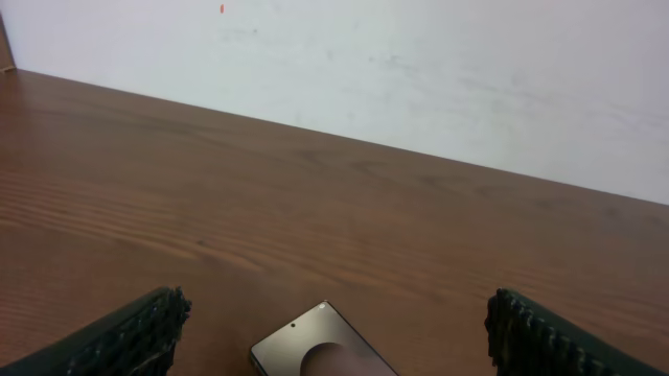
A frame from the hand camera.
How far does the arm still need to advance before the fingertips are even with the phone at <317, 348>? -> 0.101 metres.
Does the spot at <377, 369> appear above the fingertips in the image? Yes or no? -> No.
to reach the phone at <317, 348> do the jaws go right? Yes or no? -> No.
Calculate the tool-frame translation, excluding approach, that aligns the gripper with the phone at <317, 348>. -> 0.014 metres to the left; 0.144 metres down.
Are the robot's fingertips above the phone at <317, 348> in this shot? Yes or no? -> Yes.
